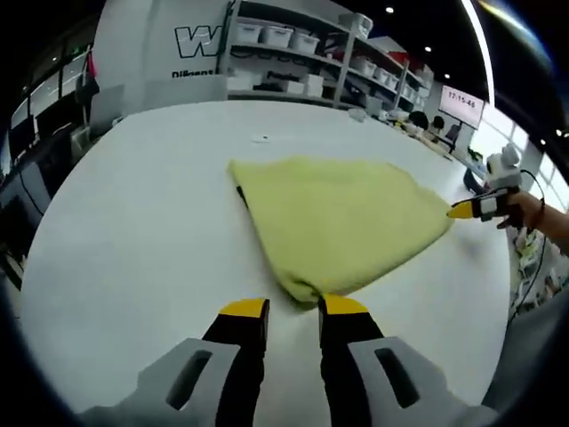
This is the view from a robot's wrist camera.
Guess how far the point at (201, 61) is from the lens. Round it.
156 cm.
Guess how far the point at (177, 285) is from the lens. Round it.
12 cm.
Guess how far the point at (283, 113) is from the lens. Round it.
63 cm.
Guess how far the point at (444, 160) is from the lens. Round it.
79 cm.
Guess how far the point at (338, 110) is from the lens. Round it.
103 cm.
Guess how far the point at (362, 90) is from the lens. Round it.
293 cm.
